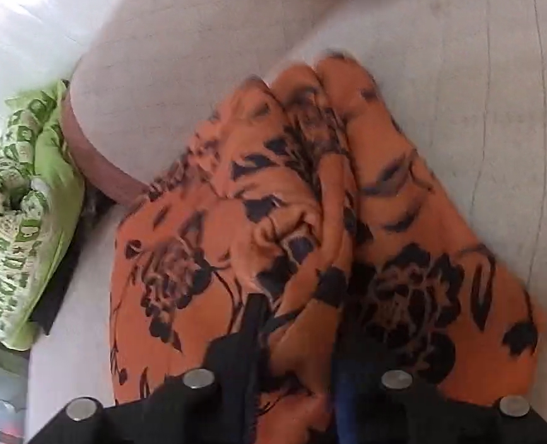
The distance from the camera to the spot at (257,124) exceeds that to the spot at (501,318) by 3.9 inches.
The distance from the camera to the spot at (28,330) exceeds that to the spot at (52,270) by 4.8 inches.
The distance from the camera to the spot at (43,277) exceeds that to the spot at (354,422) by 20.9 inches.
